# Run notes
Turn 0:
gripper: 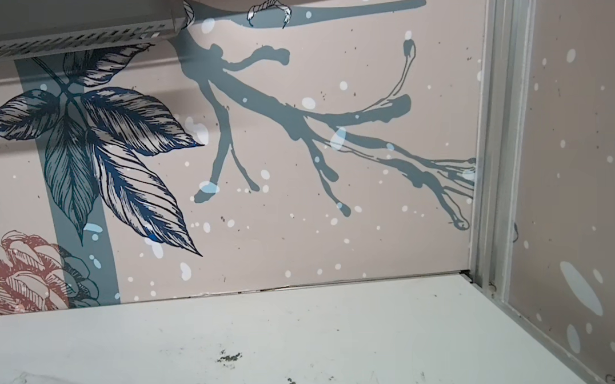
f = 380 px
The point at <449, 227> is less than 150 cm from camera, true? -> Yes.
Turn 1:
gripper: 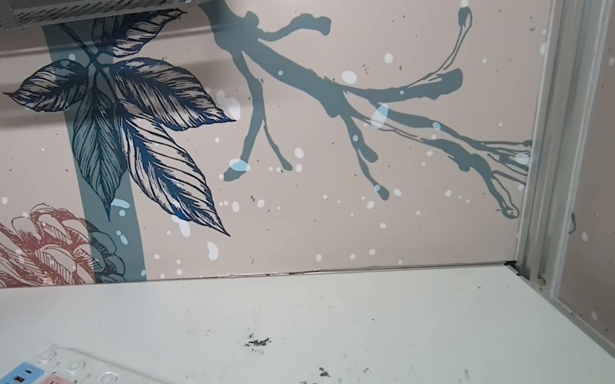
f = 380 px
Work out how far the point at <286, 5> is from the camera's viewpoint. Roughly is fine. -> 51 cm.
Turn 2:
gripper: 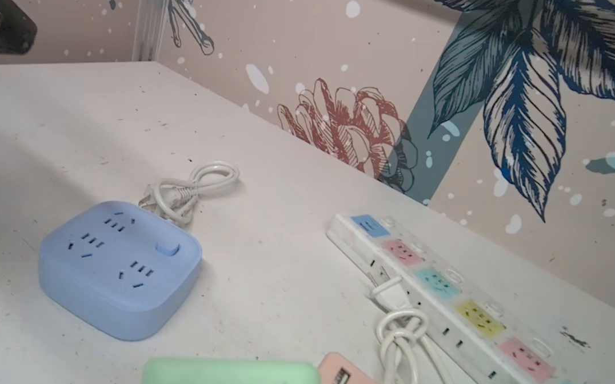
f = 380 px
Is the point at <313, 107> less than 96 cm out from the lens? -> Yes.
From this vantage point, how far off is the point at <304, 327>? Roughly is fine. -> 31 cm.
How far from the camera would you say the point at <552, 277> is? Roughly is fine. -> 58 cm.
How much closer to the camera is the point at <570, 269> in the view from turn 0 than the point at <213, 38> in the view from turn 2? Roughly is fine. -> 26 cm.
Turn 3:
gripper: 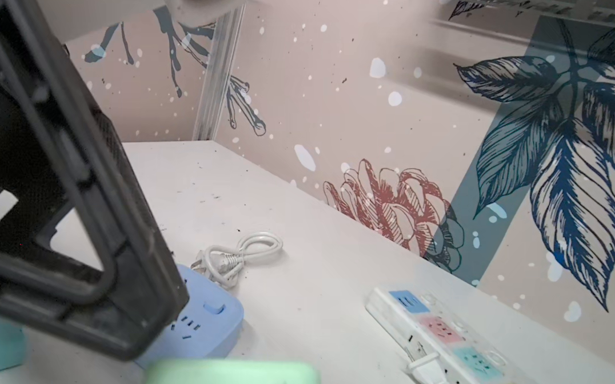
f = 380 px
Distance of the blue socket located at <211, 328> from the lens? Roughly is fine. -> 29 cm.
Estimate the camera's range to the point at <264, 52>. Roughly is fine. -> 85 cm.
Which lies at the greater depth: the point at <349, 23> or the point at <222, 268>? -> The point at <349, 23>.
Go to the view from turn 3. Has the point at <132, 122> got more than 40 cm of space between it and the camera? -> Yes.
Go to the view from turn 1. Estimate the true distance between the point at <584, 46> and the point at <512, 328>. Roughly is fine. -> 31 cm.
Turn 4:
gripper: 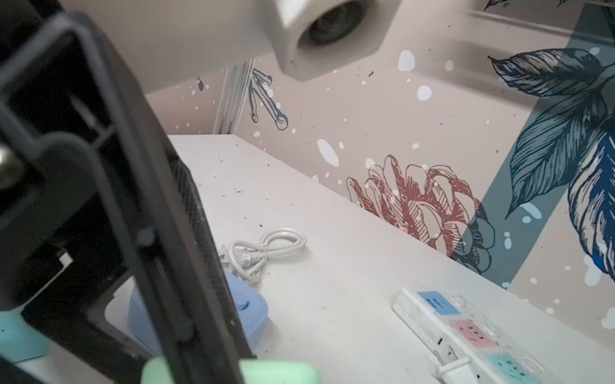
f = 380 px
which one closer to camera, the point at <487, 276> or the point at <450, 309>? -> The point at <450, 309>.
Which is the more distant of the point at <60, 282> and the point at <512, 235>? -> The point at <512, 235>.
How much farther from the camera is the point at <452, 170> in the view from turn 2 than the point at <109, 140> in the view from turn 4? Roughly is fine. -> 60 cm.
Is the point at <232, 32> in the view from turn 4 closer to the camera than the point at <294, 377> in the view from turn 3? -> No.
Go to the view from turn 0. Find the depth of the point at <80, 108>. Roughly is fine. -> 51 cm.
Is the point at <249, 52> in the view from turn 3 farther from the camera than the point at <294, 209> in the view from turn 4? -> Yes.
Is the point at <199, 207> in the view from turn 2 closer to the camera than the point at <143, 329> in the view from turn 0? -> Yes.
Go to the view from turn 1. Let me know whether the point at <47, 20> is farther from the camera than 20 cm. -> Yes.
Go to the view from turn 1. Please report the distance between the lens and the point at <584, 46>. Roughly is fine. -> 52 cm.
